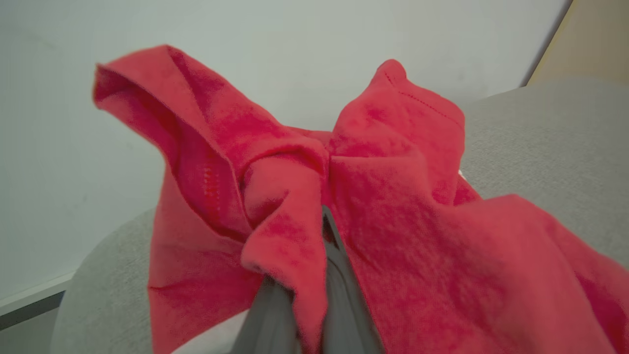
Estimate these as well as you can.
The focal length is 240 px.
pixel (155, 185) vs pixel (127, 241), which is further away
pixel (155, 185)
how far away is pixel (101, 334) from pixel (408, 56)
Give it in cm.
59.9
From this vantage point, how far off is pixel (408, 56), in cm?
48.5
delta depth pixel (273, 106) vs pixel (66, 30), in cm?
17.8
I need to know which of pixel (174, 25) and pixel (101, 334) is farther from the camera.
pixel (174, 25)
How far are pixel (273, 106) and pixel (127, 241) from each other, in cm?
31.2
